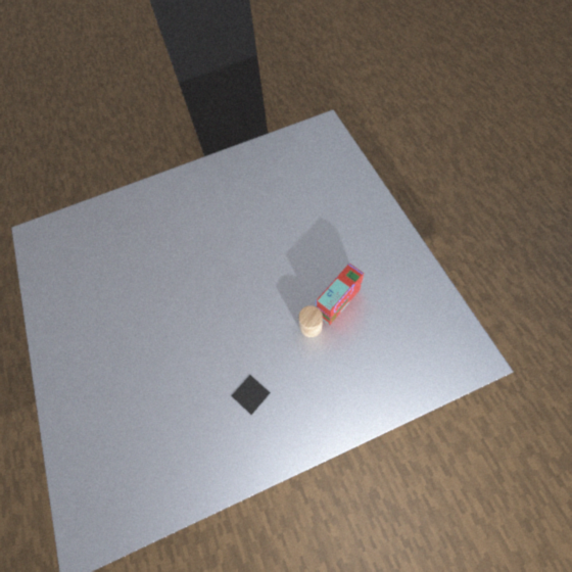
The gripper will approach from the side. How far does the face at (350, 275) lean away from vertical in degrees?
90 deg

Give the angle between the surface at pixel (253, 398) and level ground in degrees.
0 deg

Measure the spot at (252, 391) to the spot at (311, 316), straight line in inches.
8in

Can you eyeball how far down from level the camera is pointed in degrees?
65 deg

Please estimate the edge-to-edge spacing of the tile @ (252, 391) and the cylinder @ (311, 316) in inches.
6in

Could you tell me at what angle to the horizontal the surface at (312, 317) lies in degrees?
0 deg

